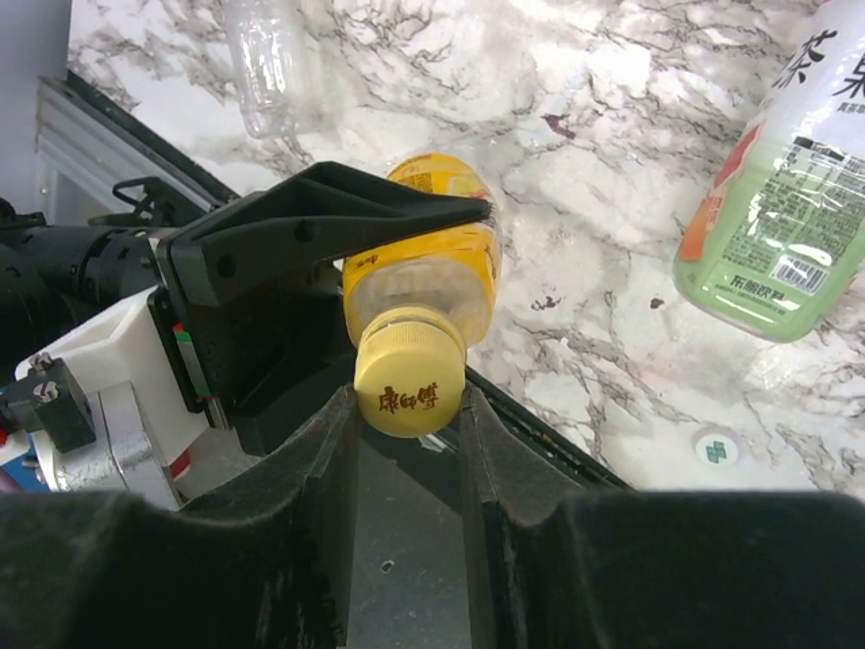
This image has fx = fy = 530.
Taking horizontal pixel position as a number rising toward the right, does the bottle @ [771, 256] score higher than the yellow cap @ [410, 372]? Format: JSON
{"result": "yes"}

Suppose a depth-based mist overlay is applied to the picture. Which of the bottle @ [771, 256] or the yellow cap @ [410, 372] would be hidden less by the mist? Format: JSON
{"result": "the yellow cap"}

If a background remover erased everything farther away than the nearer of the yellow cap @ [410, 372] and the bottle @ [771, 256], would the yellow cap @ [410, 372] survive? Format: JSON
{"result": "yes"}

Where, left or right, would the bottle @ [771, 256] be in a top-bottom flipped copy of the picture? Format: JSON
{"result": "right"}

